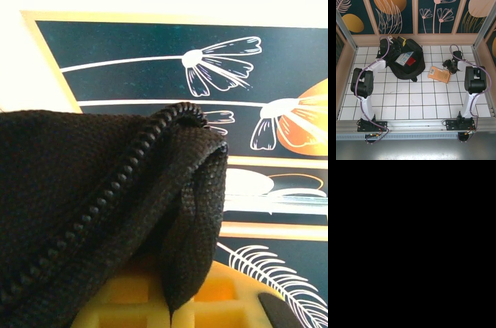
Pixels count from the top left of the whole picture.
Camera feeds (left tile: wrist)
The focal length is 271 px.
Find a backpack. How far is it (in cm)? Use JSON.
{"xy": [49, 205], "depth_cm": 5.6}
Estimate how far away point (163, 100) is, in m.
0.39
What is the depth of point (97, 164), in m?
0.06
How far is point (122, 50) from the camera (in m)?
0.31
